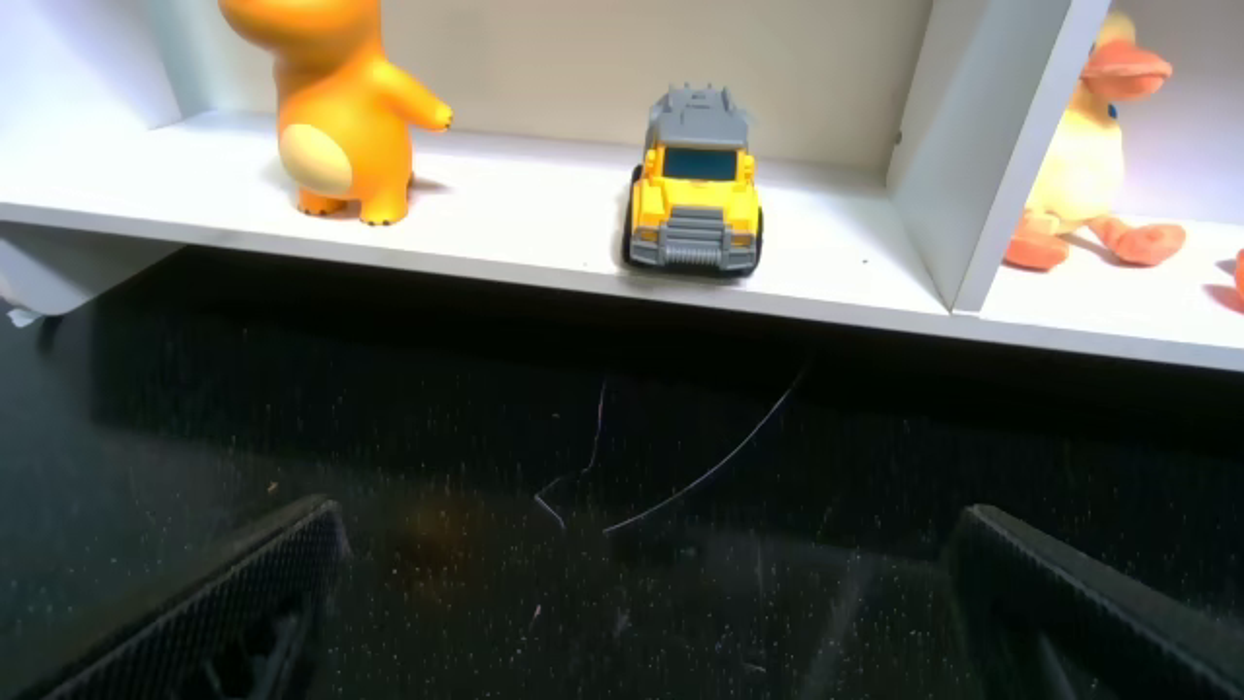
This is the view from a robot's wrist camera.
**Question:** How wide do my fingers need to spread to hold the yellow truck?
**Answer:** around 5.3 cm

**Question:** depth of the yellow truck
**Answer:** around 26.8 cm

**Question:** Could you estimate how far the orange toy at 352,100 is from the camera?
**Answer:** around 30.0 cm

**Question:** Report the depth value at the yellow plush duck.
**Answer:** around 29.1 cm

